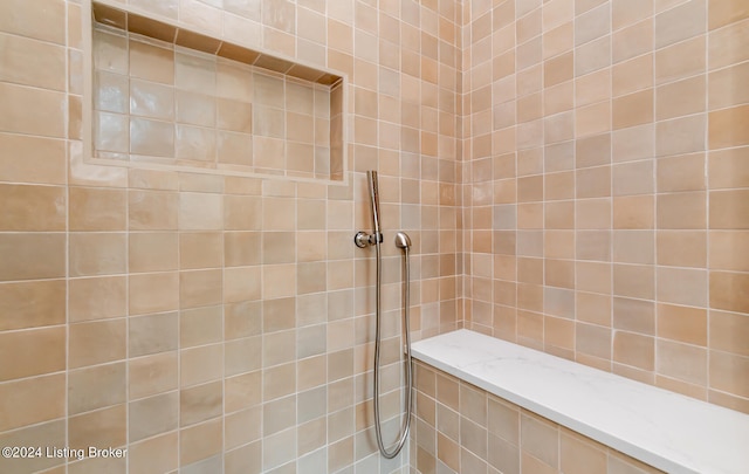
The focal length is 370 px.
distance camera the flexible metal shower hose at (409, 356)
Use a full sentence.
The distance between the lens and the flexible metal shower hose at (409, 356) is 1.20 metres.
